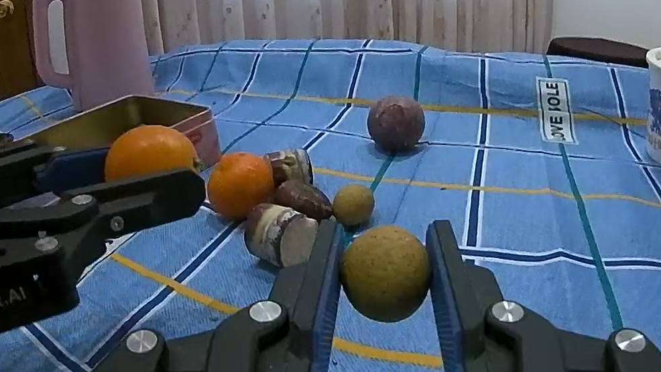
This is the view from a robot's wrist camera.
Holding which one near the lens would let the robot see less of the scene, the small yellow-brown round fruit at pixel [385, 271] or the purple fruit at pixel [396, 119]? the purple fruit
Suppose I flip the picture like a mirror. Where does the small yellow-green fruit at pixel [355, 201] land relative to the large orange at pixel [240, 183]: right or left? left
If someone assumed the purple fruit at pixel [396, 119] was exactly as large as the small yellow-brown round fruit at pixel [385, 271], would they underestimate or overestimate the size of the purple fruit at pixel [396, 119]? underestimate
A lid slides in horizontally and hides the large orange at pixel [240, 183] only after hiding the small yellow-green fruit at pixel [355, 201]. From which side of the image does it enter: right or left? right
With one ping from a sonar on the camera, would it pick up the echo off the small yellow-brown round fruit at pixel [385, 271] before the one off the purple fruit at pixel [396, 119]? yes
